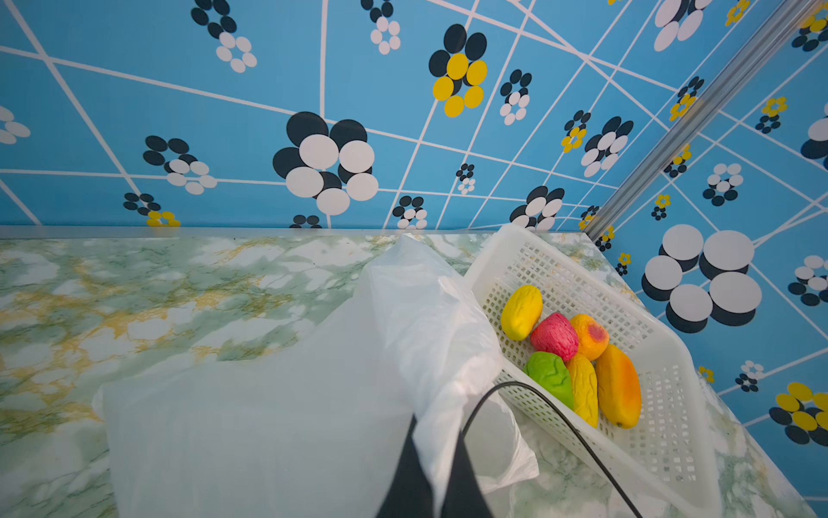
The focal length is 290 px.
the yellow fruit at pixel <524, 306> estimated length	4 in
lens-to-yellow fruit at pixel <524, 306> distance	19 in
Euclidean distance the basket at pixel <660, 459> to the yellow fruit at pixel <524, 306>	9 in
